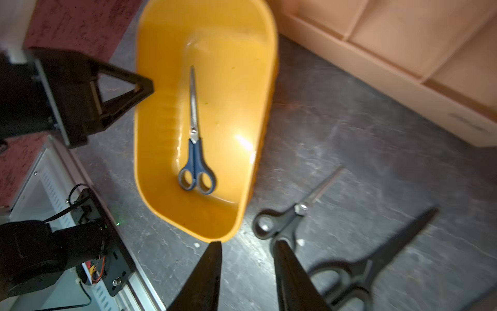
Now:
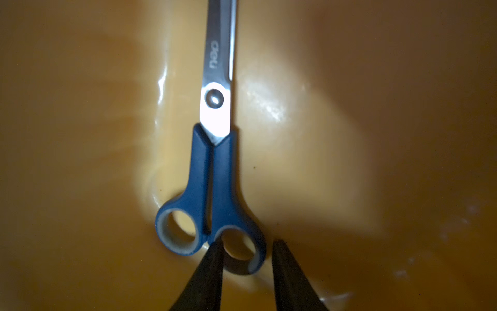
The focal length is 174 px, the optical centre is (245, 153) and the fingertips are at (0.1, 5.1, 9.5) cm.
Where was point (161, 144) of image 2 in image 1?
[181, 148]
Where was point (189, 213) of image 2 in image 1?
[189, 170]
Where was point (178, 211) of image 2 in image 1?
[186, 170]
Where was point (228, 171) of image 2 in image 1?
[199, 152]
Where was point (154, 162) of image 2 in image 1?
[179, 152]
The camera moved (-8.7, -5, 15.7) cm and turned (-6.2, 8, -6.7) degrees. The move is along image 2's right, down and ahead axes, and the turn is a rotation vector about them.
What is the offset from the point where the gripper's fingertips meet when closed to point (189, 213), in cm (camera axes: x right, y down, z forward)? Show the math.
Match in image 1: (189, 170)
Lens distortion: small
Corrected for the turn = (189, 170) rotated by (6.2, -8, 6.7) degrees = (160, 143)
Parallax in y = 143 - 213 = -70 px
Pixels from centre = 143 - 153 = -10 px
Depth = (focal length × move down - pixels from centre × move ahead) / parallax = (174 × (-5) - (-10) × 15.7) / (-70) = (-870 - (-157)) / (-70) = -713 / (-70) = 10.2 cm
Right of the camera ≈ -3.3 cm
Down from the camera ≈ 3.3 cm
Offset = (right, down, depth) - fingertips = (-3.3, 3.3, 10.2) - (0.1, 5.1, 9.5) = (-3.4, -1.8, 0.7) cm
If I closed now, would that point be between the fingertips? maybe
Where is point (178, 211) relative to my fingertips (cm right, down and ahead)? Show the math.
Match in image 1: (186, 170)
Lens distortion: small
Corrected for the turn = (186, 170) rotated by (6.2, -8, 6.7) degrees = (157, 143)
Parallax in y = 143 - 211 = -68 px
Pixels from centre = 143 - 153 = -10 px
Depth = (focal length × move down - pixels from centre × move ahead) / parallax = (174 × (-5) - (-10) × 15.7) / (-68) = (-870 - (-157)) / (-68) = -713 / (-68) = 10.5 cm
Right of the camera ≈ -4.0 cm
Down from the camera ≈ 3.2 cm
Offset = (right, down, depth) - fingertips = (-4.0, 3.2, 10.5) - (0.1, 5.1, 9.5) = (-4.1, -1.9, 1.0) cm
If I closed now, would that point be between the fingertips? no
